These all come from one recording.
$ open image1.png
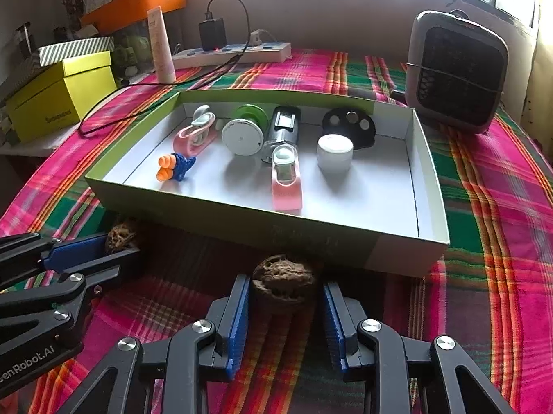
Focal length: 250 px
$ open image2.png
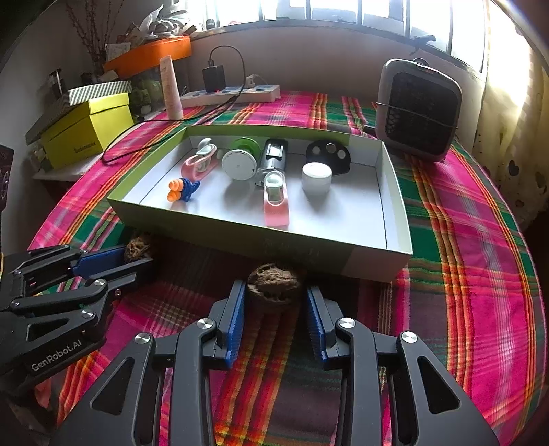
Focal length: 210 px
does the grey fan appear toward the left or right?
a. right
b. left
a.
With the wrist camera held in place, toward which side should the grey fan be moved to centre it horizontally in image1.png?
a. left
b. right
a.
